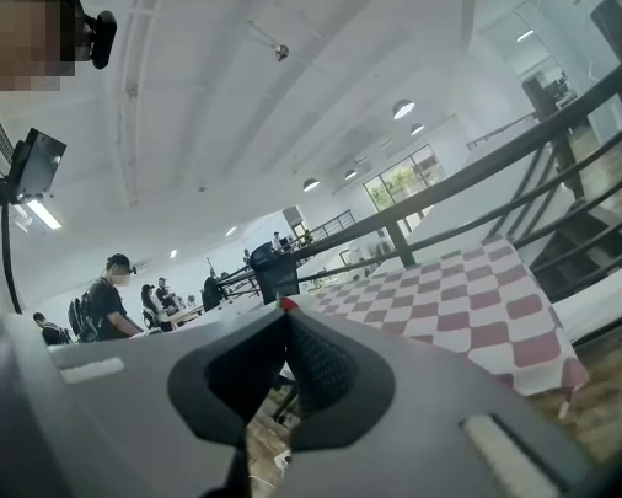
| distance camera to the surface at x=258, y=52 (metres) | 1.85 |
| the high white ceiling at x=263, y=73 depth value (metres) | 2.29 |
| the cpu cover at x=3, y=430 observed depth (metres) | Not in the image. |
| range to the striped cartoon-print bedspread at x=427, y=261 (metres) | No striped cartoon-print bedspread in this image. |
